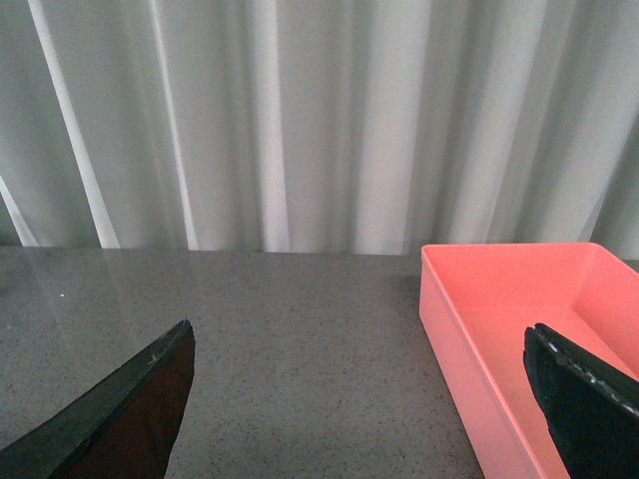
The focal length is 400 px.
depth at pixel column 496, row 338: 51.2 cm
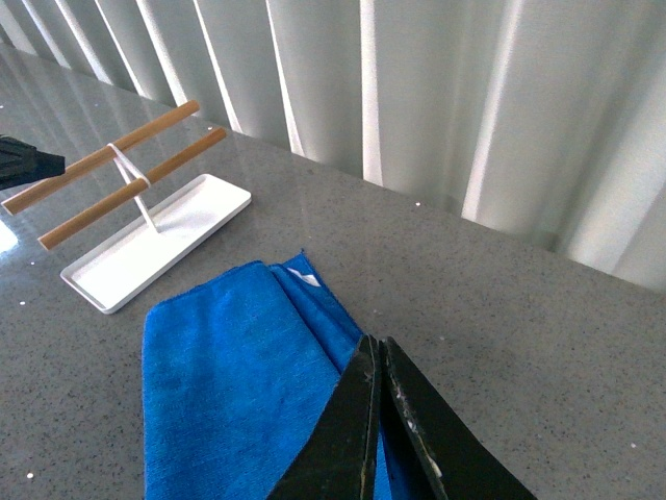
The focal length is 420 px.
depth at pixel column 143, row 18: 74.2 cm
